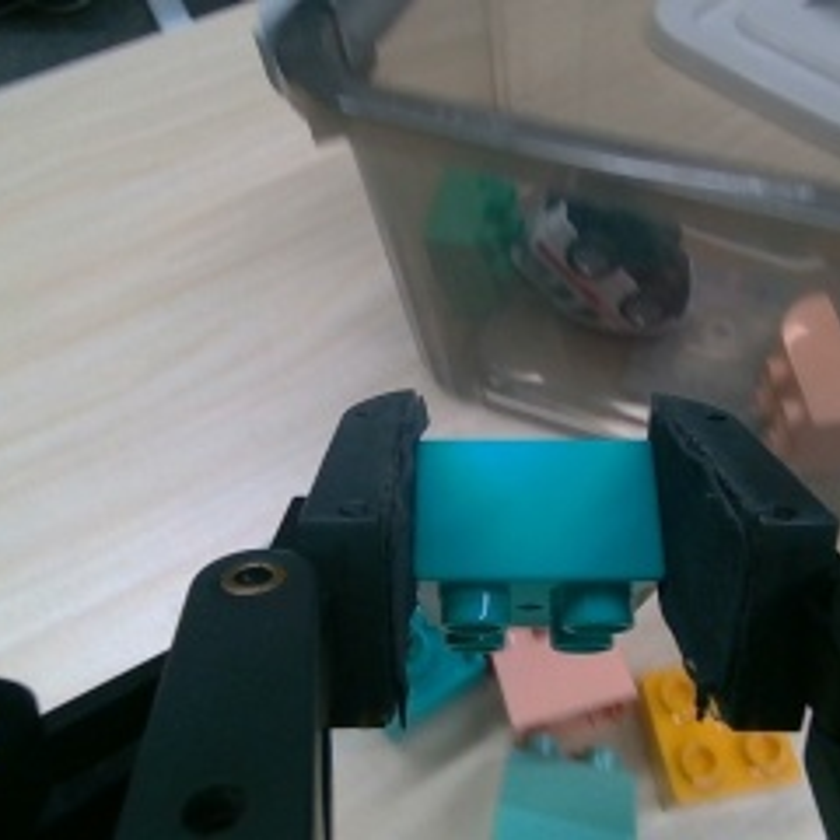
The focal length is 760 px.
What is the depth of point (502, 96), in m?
0.288
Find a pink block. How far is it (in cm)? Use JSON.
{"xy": [568, 691], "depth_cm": 18.5}
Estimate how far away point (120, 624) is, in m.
0.232
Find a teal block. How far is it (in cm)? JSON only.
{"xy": [537, 551], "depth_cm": 9.2}
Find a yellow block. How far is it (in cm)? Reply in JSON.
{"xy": [712, 761], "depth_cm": 18.5}
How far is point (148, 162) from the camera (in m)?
0.359
